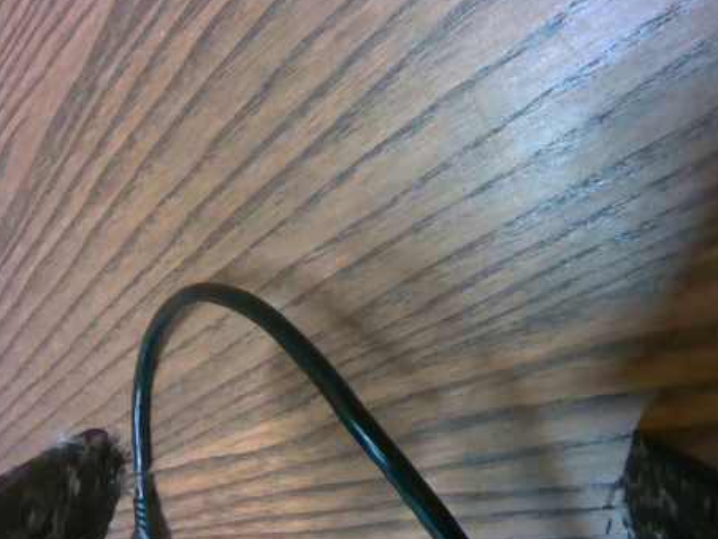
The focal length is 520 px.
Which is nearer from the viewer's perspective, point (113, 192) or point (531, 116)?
point (531, 116)

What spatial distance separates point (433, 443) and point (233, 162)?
0.083m

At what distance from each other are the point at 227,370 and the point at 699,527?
0.378ft

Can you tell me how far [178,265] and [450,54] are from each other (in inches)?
3.70

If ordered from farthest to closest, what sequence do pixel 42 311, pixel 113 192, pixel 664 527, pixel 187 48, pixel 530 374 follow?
1. pixel 42 311
2. pixel 113 192
3. pixel 187 48
4. pixel 530 374
5. pixel 664 527

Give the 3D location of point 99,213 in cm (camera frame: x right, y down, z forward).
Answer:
(-7.9, -1.7, 16.0)

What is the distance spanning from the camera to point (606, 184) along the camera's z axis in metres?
0.087

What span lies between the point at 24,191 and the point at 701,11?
196mm

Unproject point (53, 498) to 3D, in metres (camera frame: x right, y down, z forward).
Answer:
(-0.044, 0.033, 0.074)

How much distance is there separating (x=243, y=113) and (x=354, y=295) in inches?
2.00

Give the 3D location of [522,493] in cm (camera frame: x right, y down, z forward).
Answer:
(3.5, 4.8, 10.9)

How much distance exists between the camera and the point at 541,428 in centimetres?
10.3

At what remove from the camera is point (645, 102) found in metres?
0.081

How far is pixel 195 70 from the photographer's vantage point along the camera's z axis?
0.420 feet

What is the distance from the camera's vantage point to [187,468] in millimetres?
168

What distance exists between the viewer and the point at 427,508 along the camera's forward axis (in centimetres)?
9.7

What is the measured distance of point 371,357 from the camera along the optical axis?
121mm

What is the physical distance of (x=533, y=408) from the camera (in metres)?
0.103

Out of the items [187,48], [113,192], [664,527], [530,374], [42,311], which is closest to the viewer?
[664,527]

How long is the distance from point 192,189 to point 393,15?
0.229ft

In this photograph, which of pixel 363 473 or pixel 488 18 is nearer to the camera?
pixel 488 18

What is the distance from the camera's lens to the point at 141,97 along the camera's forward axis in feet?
0.459

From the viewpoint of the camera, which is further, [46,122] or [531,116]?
[46,122]
